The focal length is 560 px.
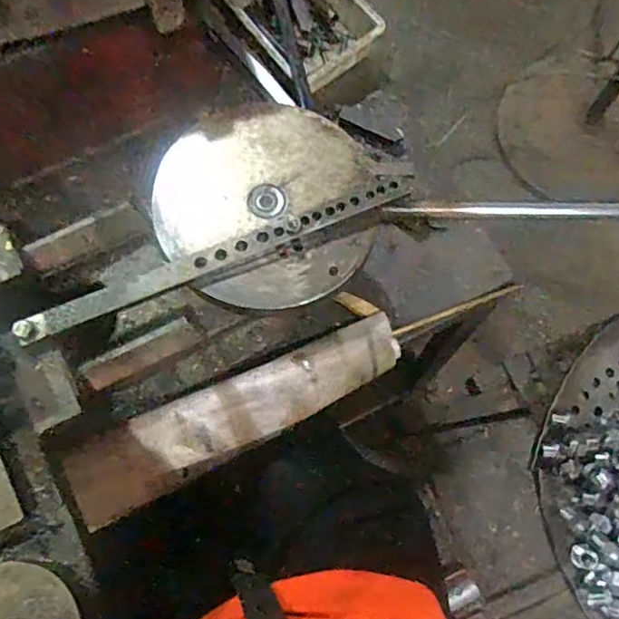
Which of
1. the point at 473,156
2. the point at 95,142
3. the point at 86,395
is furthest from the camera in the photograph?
the point at 473,156

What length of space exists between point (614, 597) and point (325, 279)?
1.314 feet

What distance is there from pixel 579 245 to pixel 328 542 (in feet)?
3.971

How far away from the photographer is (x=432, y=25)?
1.681 metres

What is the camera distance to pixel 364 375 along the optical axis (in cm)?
58.0

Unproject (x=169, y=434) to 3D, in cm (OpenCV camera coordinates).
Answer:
(-13.9, 12.6, 55.4)

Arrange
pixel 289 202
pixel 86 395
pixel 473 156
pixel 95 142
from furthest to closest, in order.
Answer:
pixel 473 156 → pixel 95 142 → pixel 289 202 → pixel 86 395

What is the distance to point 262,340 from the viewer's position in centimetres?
60.4

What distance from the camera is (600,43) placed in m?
1.428

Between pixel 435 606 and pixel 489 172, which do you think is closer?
pixel 435 606

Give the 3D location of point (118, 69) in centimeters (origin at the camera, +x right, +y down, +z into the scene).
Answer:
(-19.5, -24.2, 62.2)

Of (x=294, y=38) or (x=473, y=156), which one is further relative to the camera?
(x=473, y=156)

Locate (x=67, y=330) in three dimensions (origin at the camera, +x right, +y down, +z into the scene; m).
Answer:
(-0.192, 0.019, 0.458)

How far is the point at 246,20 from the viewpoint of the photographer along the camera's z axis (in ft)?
2.271

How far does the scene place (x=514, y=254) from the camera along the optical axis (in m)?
1.556

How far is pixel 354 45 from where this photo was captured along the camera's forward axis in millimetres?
690

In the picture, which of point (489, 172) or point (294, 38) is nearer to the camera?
point (294, 38)

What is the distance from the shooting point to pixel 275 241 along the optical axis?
0.476 m

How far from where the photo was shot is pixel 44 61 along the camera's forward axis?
560mm

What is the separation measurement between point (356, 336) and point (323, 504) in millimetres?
190

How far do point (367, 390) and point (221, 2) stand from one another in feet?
1.558

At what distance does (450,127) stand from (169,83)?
1.091 m

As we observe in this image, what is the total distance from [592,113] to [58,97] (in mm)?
1350
